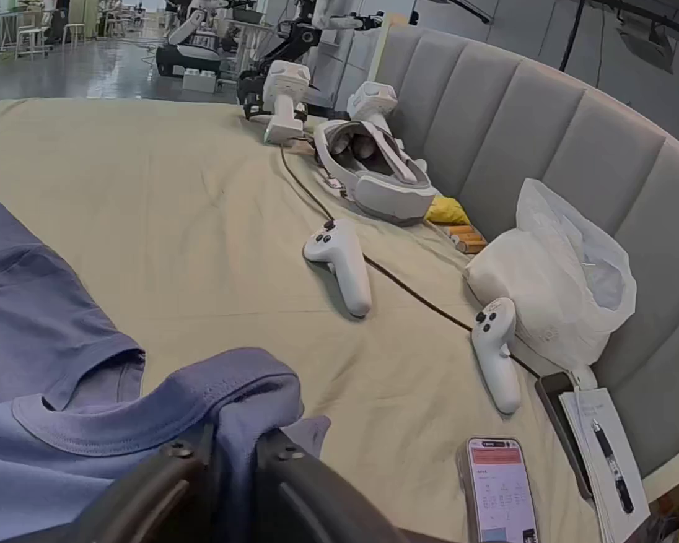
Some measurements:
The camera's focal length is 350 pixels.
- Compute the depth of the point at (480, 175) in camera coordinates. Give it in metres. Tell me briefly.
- 0.674 metres from the camera.
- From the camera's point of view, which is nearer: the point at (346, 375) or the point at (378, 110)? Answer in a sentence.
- The point at (346, 375) is closer to the camera.
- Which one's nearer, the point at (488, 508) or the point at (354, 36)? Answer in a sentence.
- The point at (488, 508) is closer to the camera.
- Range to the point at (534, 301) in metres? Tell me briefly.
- Estimated at 0.426 metres.
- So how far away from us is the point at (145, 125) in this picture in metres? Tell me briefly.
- Estimated at 0.600 metres.
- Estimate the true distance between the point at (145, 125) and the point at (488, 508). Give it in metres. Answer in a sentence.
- My estimate is 0.806 metres.
